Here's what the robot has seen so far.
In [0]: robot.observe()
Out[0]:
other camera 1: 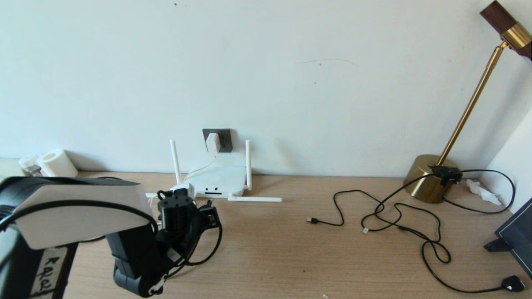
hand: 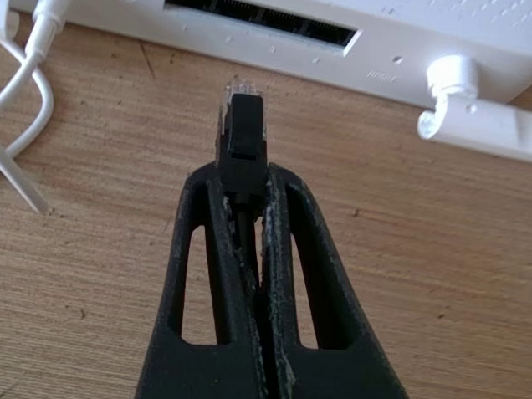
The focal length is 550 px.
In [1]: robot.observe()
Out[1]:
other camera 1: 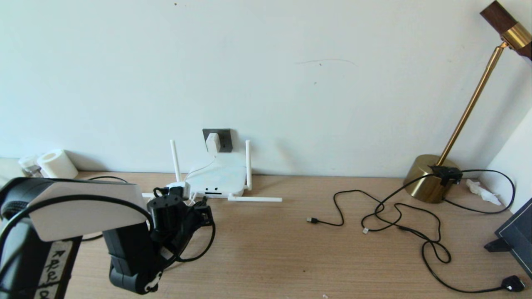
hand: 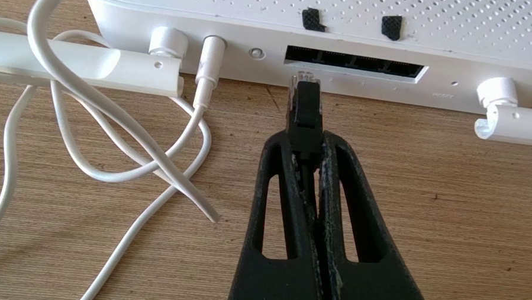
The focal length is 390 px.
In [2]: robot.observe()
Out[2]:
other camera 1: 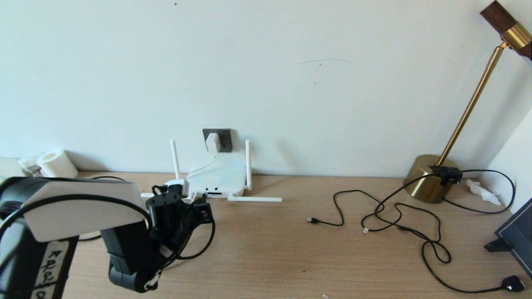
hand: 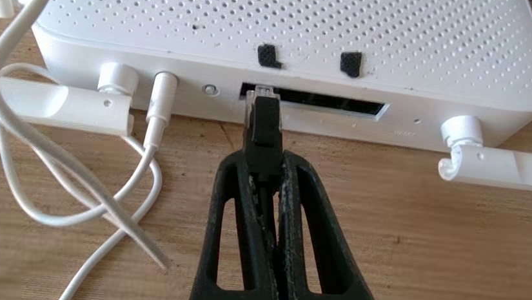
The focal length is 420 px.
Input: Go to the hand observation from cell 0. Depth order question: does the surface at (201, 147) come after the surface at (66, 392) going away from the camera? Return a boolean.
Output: true
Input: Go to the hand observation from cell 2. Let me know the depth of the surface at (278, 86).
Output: It's 6.1 in away.
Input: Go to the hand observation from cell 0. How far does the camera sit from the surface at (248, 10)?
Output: Roughly 6.2 in.
